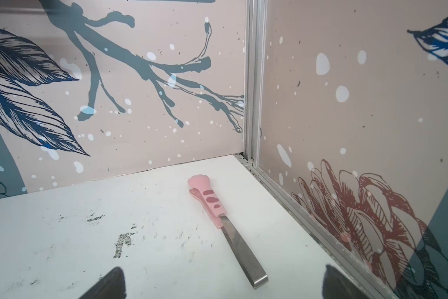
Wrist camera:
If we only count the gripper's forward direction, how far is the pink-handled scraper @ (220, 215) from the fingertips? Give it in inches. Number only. 7.8
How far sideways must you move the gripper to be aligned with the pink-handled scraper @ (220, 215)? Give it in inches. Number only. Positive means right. -0.2
